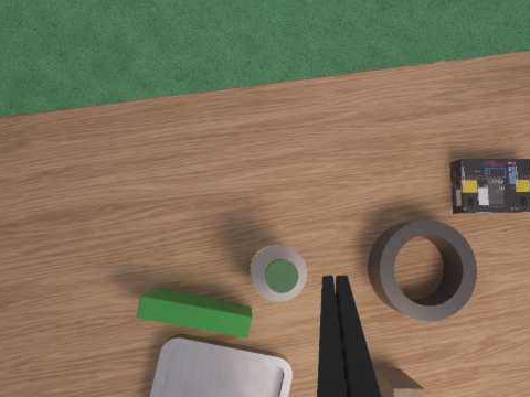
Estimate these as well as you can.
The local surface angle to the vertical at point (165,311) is 90°.
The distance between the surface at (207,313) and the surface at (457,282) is 270 mm.
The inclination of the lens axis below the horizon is 84°.
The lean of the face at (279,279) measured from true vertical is 90°.
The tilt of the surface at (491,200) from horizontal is 0°.
